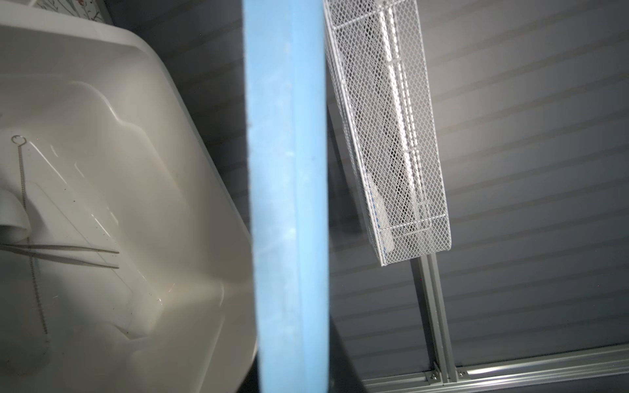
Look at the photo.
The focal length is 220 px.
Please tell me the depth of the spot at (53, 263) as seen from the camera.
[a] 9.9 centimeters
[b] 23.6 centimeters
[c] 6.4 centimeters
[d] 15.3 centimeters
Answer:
[b]
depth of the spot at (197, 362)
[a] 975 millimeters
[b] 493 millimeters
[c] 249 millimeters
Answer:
[c]
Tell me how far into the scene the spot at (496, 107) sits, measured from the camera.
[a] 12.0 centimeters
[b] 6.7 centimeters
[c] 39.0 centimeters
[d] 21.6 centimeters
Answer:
[c]
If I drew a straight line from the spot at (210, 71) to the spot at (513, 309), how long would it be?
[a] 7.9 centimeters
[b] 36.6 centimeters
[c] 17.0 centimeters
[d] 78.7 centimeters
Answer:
[d]
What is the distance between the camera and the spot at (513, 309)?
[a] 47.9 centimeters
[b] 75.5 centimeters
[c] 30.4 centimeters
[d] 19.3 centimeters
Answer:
[a]
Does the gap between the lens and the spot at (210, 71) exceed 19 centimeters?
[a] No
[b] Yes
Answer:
[b]
